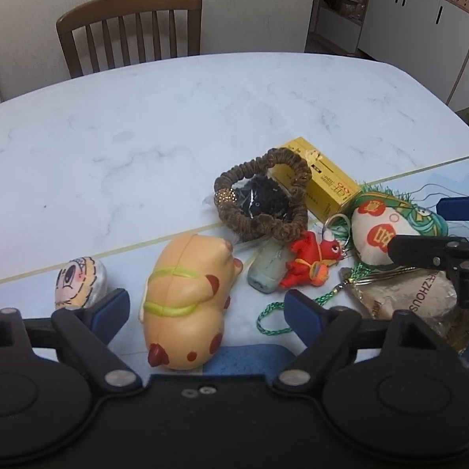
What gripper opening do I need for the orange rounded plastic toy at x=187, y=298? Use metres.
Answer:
0.04 meters.
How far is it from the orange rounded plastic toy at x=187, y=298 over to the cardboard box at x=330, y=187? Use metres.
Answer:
0.13 meters.
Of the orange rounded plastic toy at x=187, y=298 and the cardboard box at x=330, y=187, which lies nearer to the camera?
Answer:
The orange rounded plastic toy.
